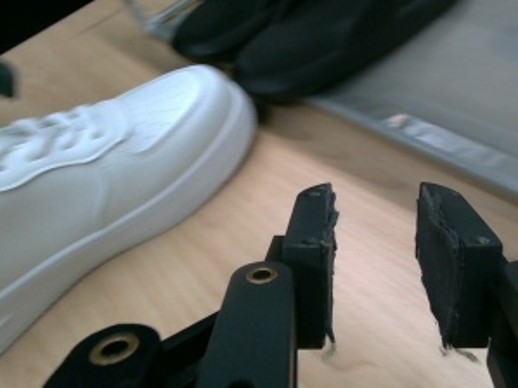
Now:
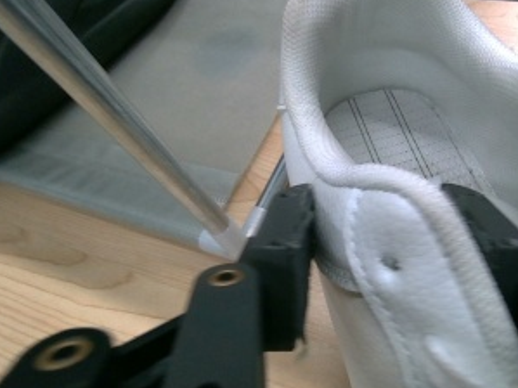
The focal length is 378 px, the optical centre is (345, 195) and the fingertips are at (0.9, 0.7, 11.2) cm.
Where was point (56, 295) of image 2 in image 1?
[379, 208]
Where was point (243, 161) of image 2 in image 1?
out of view
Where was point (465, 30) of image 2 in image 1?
out of view
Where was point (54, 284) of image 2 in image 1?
[377, 200]
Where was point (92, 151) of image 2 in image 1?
[407, 102]
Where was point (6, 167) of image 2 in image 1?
[331, 100]
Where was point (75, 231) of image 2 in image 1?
[392, 162]
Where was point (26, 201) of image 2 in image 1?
[345, 130]
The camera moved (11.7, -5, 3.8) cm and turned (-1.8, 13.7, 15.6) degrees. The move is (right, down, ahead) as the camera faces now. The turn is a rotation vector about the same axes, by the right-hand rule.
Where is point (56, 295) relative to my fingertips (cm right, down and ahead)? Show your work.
Same point in image 1: (379, 208)
Lens distortion: small
Without the rotation = (379, 208) rotated by (1.8, -13.7, -15.6) degrees = (290, 199)
Shift in x = 290 - 56 = 234 px
Pixels from centre = 290 - 345 = -55 px
Depth = (focal length * move right - pixels from centre * move ahead) / shift = (378 * 11.7 - (-55) * 3.8) / 234 = (4422.6 - (-209)) / 234 = 4631.6 / 234 = 19.8 cm
Right of the camera: about -15.3 cm
Down from the camera: about 5.3 cm
Offset = (right, down, depth) - fingertips = (-15.3, 5.3, 19.8) - (0.9, 0.7, 11.2) = (-16.2, 4.6, 8.6) cm
Between the fingers? no
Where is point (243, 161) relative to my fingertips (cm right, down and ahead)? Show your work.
Same point in image 1: out of view, so can't triangulate
Depth: about 21.4 cm
Right of the camera = (x - centre x) * depth / focal length = (243 - 345) * 21.4 / 378 = -5.8 cm
Down from the camera = (y - centre y) * depth / focal length = (161 - 195) * 21.4 / 378 = -1.9 cm
Offset = (right, down, depth) - fingertips = (-5.8, -1.9, 21.4) - (0.9, 0.7, 11.2) = (-6.7, -2.6, 10.2) cm
Between the fingers? no
